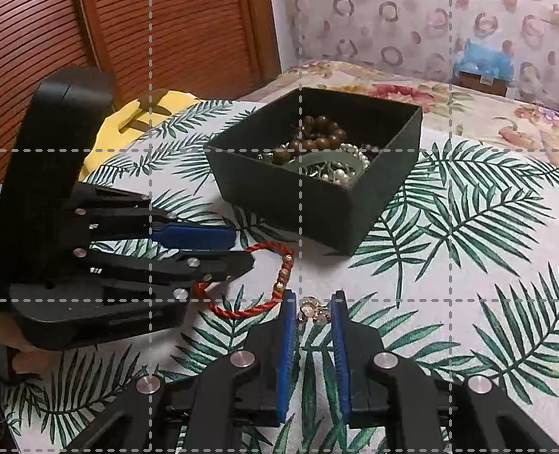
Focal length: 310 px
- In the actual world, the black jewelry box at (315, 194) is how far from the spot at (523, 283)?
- approx. 0.147m
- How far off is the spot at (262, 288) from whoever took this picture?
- approx. 0.191m
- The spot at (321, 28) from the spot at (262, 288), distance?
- approx. 2.229m
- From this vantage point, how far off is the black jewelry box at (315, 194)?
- approx. 0.176m
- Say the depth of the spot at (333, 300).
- approx. 0.114m
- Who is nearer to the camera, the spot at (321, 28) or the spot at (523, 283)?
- the spot at (523, 283)
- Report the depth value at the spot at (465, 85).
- approx. 1.374m
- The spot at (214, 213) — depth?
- approx. 0.256m
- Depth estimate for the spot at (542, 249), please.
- approx. 0.159m
